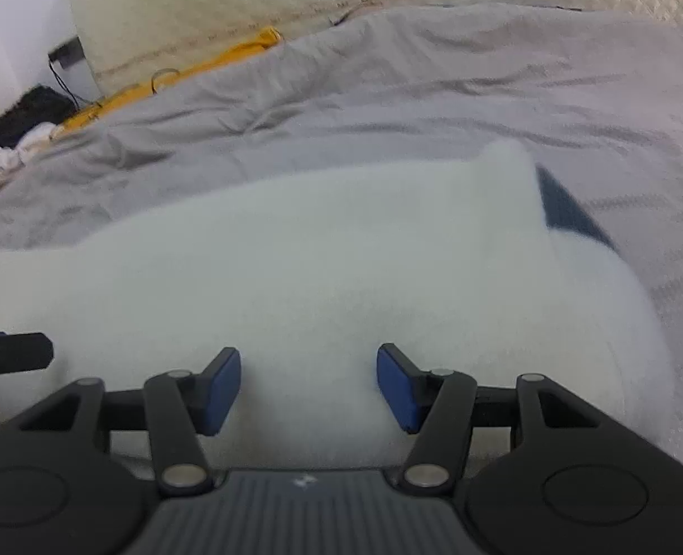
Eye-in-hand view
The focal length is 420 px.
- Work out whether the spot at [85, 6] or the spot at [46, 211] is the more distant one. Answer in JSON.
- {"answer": "spot at [85, 6]"}
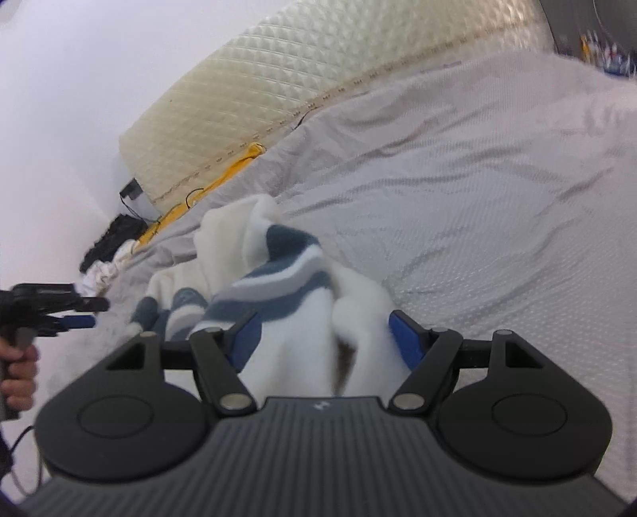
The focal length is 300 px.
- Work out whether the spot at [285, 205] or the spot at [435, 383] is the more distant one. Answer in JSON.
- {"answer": "spot at [285, 205]"}
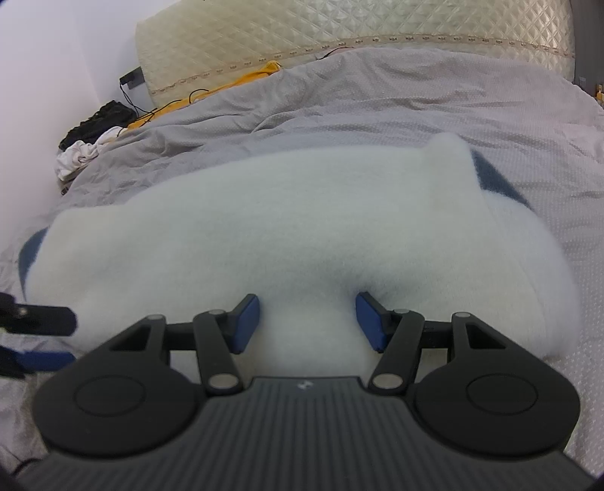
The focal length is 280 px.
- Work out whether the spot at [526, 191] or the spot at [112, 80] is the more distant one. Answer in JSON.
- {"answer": "spot at [112, 80]"}
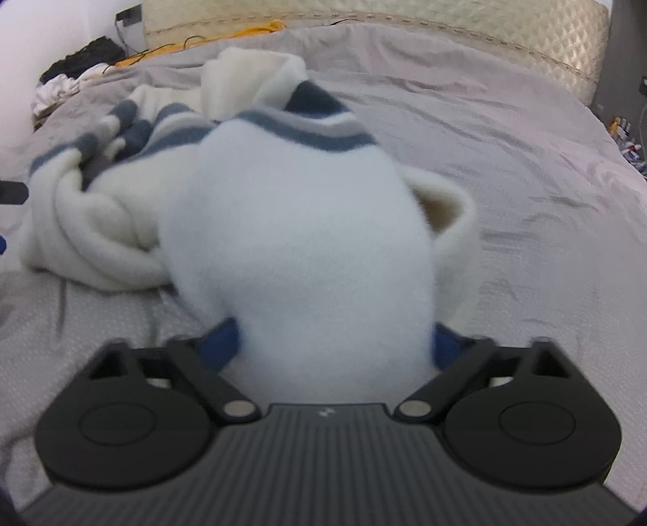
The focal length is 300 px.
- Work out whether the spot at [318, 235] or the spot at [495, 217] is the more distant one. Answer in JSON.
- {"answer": "spot at [495, 217]"}
